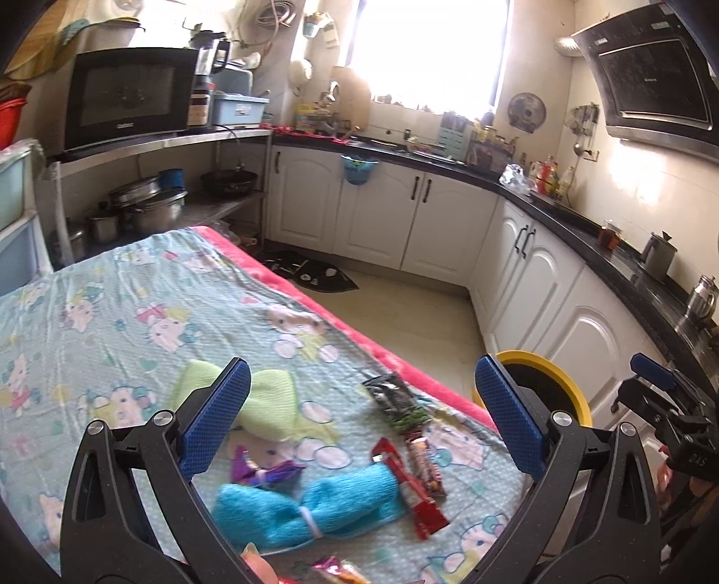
<question>Compare the depth of the surface at (366, 356) and the surface at (467, 132). Which is farther? Reply in plain English.</question>
<answer>The surface at (467, 132) is the more distant one.</answer>
<question>Say the depth of the surface at (525, 296). [m] Reply in plain English.</question>
<answer>The depth is 0.885 meters.</answer>
<question>Would the surface at (130, 307) be more than 0.2 meters from the camera in this shot? Write 1 for yes and 0 for no.</question>
<answer>1</answer>
<question>Give me the range from the camera to the surface at (383, 440). [m] Reply in plain English.</question>
<answer>Maybe 0.235 meters.</answer>
<question>Please tell me the depth of the surface at (403, 201) as seen from the camera. [m] Reply in plain English.</question>
<answer>About 1.384 meters.</answer>
<question>distance from the surface at (383, 440) to the surface at (130, 307), in m? Reply in plain English.</question>
<answer>It comes to 0.402 meters.</answer>
<question>From the camera, how far is the surface at (178, 388), in m? Reply in plain English.</question>
<answer>Approximately 0.223 meters.</answer>
